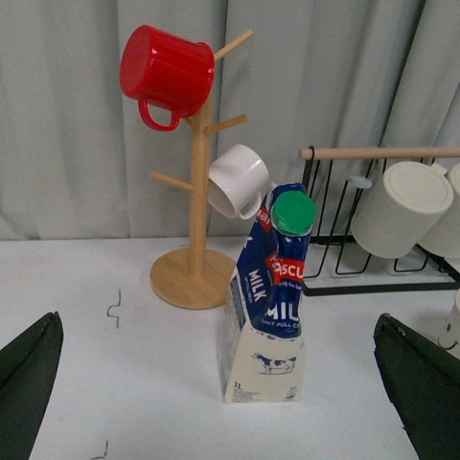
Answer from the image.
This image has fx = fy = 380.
How much must you move, and which ways, to put your fingers on the cup at (167, 72)? Give it in centimetres. No need to be exact.
left 2 cm, up 3 cm, forward 28 cm
